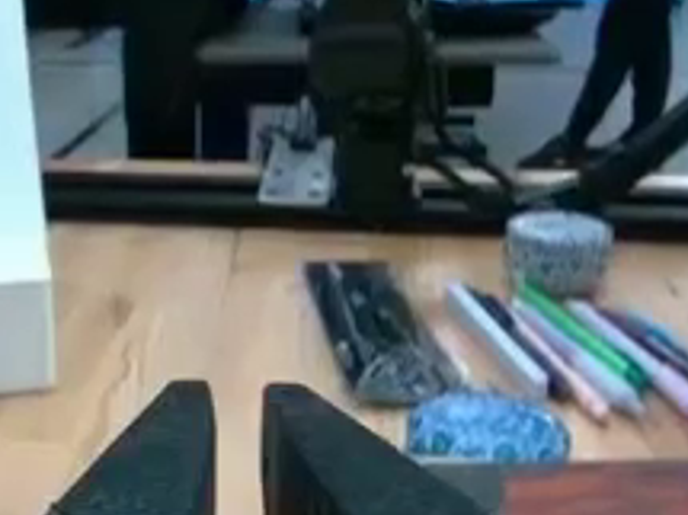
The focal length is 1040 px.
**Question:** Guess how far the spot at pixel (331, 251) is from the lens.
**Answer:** Around 72.9 centimeters

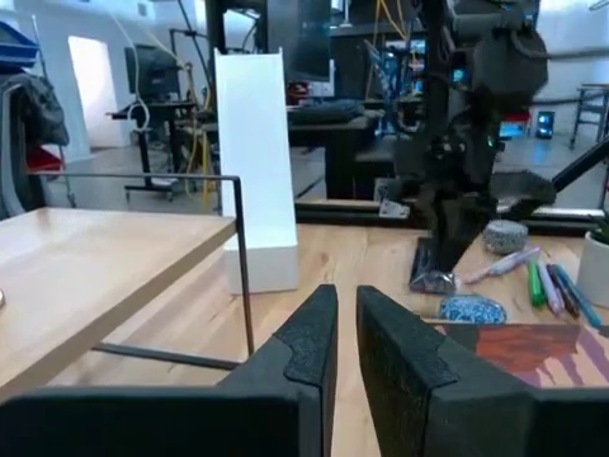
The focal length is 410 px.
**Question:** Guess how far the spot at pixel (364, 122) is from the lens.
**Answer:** Around 109.7 centimeters

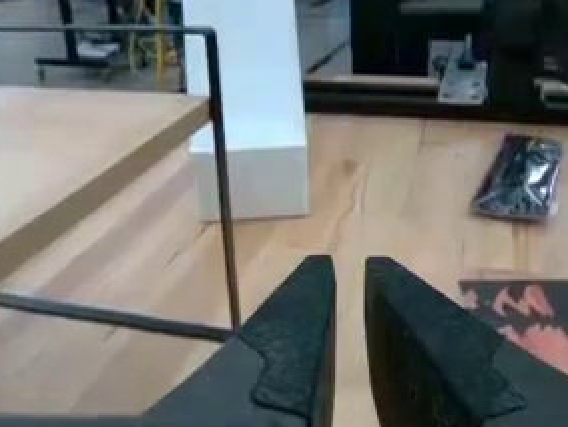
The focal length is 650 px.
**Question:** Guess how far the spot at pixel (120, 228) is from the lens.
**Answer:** Around 53.4 centimeters

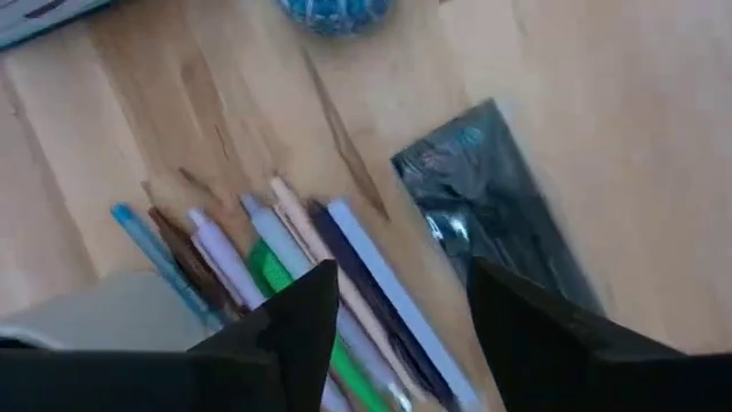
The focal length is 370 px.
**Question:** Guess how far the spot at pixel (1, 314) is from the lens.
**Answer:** Around 21.3 centimeters

